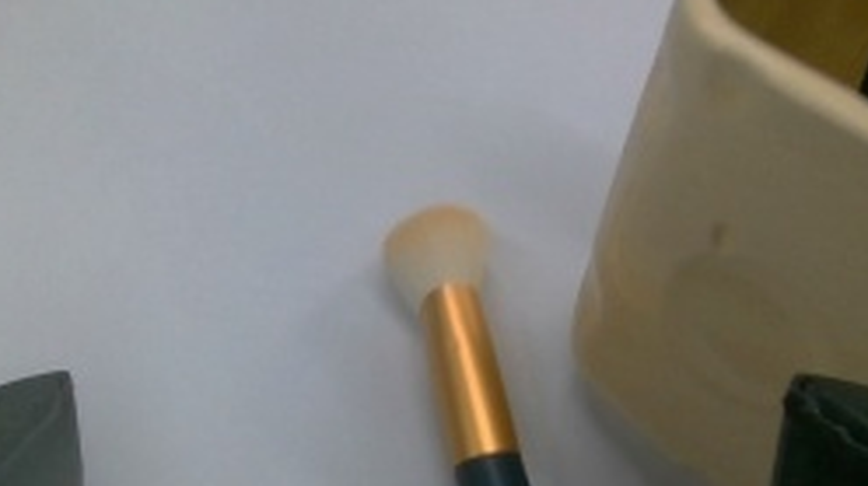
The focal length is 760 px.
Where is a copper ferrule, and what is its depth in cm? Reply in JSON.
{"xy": [463, 354], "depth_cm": 18.9}
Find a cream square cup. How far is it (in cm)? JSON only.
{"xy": [824, 246], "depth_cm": 11.2}
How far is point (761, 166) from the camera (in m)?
0.113
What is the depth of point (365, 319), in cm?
21.8
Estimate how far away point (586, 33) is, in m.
0.275
